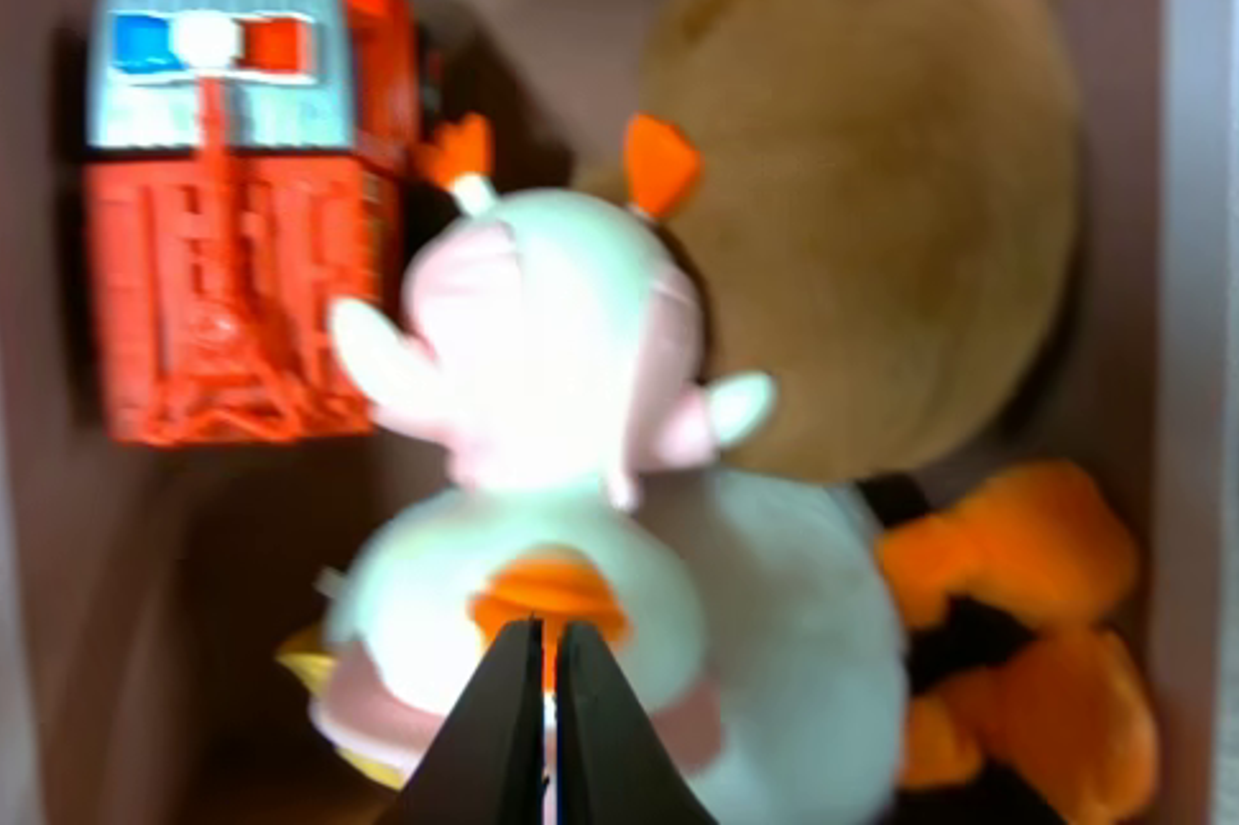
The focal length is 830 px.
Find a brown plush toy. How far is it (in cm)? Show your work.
Pixel: (859, 83)
Opposite edges: (669, 226), (1077, 133)
Apparent span = √((1077 - 669)² + (226 - 133)²) = 418 px
True span ≈ 6.5 cm
Depth = focal length × true span / apparent span = 830 × 6.5 / 418 = 12.9 cm
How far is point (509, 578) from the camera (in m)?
0.112
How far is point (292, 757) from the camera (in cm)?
20.9
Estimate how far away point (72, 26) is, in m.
0.149
